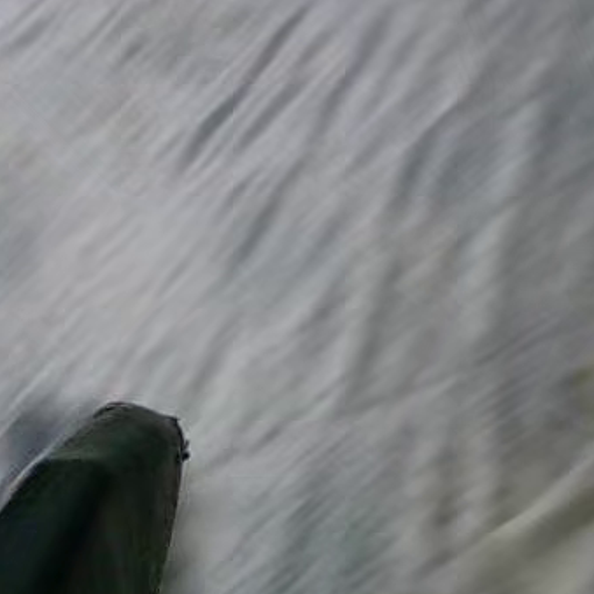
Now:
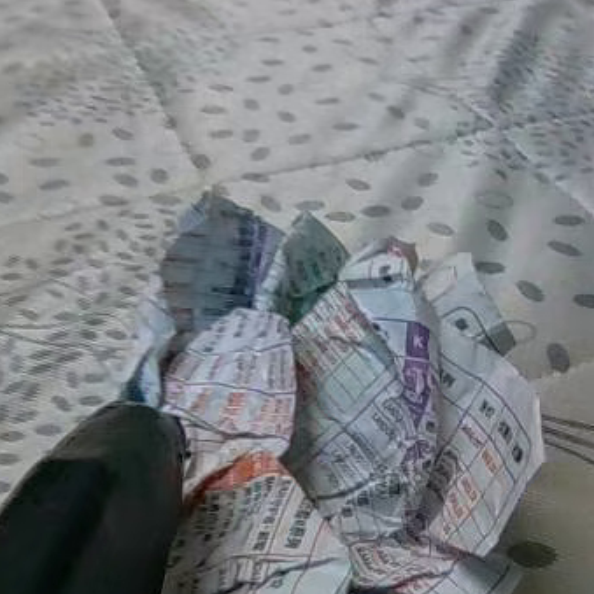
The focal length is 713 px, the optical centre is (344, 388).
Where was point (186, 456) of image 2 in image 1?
on the gripper
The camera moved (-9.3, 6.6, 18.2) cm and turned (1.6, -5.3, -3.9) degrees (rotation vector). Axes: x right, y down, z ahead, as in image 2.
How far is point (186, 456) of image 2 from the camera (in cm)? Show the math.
Match in image 1: it moves with the camera, so can't triangulate
Depth ≈ 10.2 cm
